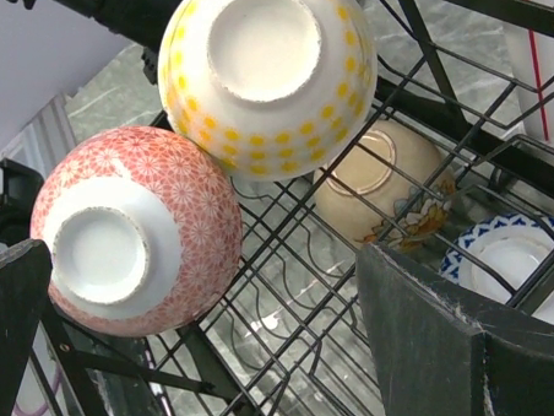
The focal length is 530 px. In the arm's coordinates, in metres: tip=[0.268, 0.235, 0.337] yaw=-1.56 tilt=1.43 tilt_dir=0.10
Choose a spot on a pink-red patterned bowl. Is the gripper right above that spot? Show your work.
Pink-red patterned bowl: pixel (135, 211)
Where the gripper would land: (452, 404)
Error right in the image ≈ -0.070 m
Error up in the image ≈ 0.054 m
Image right, in the arm's axes = (cos(yaw), sin(yaw)) = (cos(-1.56), sin(-1.56)) = (0.011, -1.000)
Image up, in the arm's axes = (-sin(yaw), cos(yaw)) = (1.000, 0.011)
Move = error right × image right + error up × image up = -0.070 × (0.011, -1.000) + 0.054 × (1.000, 0.011) = (0.053, 0.071) m
Target = tip + move = (0.268, 0.235) + (0.053, 0.071) = (0.321, 0.306) m
Distance to move = √(0.053² + 0.071²) = 0.089 m
Lined up (within 0.02 m)? 0.089 ≥ 0.02, so no
